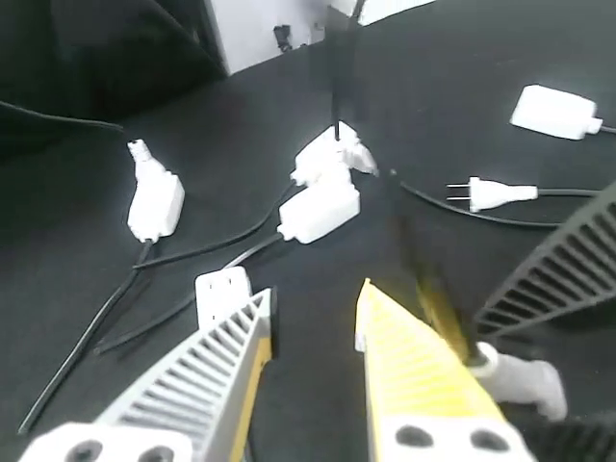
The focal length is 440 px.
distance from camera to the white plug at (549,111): 13 inches.
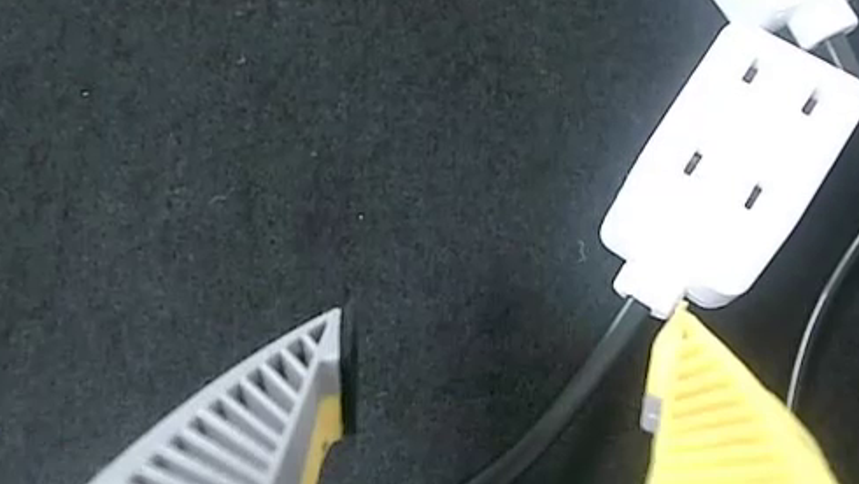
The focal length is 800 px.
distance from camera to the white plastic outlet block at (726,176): 6 inches.
